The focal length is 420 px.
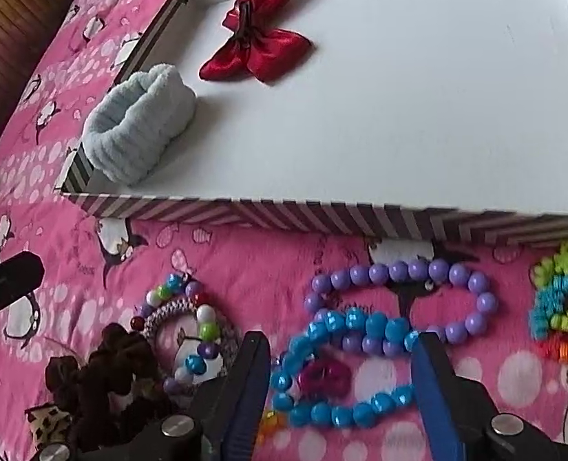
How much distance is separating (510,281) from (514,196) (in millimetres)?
42

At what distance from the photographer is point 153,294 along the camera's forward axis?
23.7 cm

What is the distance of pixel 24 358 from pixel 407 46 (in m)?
0.357

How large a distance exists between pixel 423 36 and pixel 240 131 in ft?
0.436

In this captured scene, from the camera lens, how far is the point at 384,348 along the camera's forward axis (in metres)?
0.172

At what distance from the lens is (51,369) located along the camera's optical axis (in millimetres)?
204

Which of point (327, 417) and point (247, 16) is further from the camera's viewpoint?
point (247, 16)

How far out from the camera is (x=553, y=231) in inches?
5.60

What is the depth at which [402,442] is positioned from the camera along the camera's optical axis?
15.6cm

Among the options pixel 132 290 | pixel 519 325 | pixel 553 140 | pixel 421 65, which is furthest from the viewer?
pixel 132 290

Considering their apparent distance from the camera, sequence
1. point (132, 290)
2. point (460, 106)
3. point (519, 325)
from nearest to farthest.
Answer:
point (519, 325)
point (460, 106)
point (132, 290)

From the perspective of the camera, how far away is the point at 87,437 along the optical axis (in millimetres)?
171

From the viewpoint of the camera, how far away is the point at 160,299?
0.235 meters

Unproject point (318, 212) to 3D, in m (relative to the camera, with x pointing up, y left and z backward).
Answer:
(0.008, -0.015, -0.184)

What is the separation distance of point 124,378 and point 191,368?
0.122ft

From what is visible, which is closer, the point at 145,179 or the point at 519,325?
the point at 519,325

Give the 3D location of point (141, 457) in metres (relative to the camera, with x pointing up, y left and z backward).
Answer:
(-0.041, 0.028, -0.068)

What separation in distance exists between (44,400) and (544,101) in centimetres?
37.0

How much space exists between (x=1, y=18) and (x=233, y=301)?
706 mm

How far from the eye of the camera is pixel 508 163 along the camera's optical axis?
0.185 meters

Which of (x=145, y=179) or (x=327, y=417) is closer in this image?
(x=327, y=417)

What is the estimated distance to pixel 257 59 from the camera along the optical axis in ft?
0.895

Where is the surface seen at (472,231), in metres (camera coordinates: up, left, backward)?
(0.000, -0.077, -0.163)
